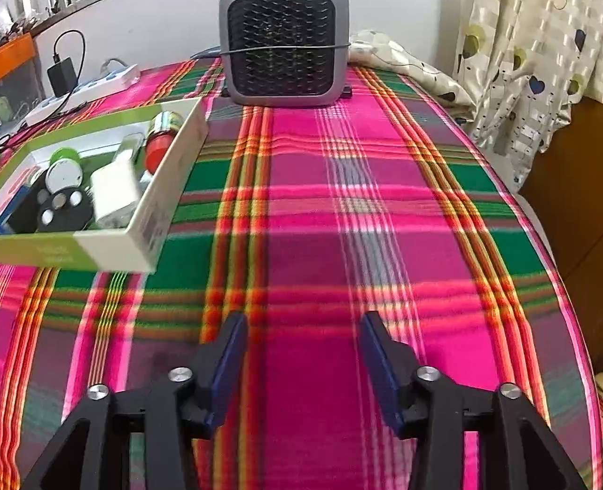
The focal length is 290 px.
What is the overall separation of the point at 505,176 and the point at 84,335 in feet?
3.129

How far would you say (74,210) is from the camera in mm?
153

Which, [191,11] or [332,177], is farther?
[191,11]

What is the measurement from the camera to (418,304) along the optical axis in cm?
13.2

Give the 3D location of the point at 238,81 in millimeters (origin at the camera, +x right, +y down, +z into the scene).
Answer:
(-58, -151, 232)

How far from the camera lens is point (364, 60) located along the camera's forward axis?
1.154 ft

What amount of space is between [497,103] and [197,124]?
0.648m

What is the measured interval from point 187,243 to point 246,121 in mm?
143

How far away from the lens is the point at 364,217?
0.166m

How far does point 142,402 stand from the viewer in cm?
6.5

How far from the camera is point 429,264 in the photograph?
0.146 metres

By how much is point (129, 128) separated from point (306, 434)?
26.8cm

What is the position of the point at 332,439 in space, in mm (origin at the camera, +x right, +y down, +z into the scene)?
(12, 77, 95)

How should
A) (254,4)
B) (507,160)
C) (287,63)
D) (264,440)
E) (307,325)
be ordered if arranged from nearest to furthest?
(264,440) < (307,325) < (254,4) < (287,63) < (507,160)

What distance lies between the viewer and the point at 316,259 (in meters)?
0.148

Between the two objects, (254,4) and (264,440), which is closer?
(264,440)

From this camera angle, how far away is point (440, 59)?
0.542m

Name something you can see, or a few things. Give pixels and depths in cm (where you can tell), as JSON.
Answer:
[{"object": "curtain", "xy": [534, 34]}, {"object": "white charger", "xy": [115, 194], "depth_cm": 15.0}, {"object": "red-capped bottle", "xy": [162, 142], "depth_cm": 17.2}, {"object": "grey fan heater", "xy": [285, 53], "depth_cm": 21.1}]
